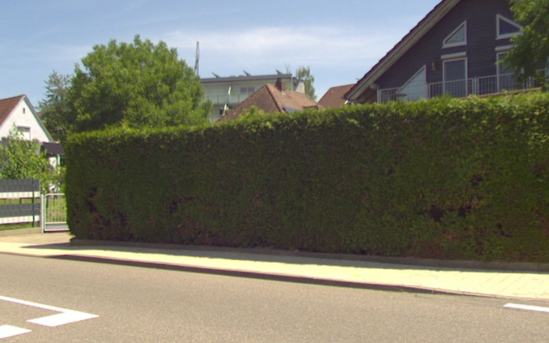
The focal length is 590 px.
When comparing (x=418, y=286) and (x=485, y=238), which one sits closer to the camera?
(x=418, y=286)

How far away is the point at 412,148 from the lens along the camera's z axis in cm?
1014

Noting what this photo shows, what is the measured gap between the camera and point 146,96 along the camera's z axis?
5555 centimetres

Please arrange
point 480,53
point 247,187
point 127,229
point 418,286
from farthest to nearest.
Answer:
point 480,53 > point 127,229 > point 247,187 > point 418,286

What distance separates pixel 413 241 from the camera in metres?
10.1

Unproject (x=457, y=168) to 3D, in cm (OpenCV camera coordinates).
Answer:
(293, -4, 990)

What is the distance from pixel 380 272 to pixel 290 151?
9.39 feet

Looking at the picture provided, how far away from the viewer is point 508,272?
9727 millimetres

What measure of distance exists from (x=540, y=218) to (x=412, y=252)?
2008 mm

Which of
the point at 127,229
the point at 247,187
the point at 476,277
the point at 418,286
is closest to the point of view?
the point at 418,286

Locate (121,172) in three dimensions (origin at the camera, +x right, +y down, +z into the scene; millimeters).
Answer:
(-3624, 32, 13734)

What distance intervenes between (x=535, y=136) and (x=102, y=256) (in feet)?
27.6

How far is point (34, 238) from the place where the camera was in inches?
721

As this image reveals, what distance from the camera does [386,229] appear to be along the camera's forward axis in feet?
33.8

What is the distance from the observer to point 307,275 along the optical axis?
9.47 metres

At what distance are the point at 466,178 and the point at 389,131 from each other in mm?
1436

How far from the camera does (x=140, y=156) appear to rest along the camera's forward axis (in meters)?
13.4

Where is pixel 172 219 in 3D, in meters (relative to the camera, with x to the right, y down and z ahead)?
(-2.22, 1.01, 12.73)

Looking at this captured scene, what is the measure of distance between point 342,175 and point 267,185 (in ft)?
5.31

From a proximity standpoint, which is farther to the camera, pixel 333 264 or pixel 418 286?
pixel 333 264

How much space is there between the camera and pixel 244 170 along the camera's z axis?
11.8 metres

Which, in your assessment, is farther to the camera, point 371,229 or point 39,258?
point 39,258

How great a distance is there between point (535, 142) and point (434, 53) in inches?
586
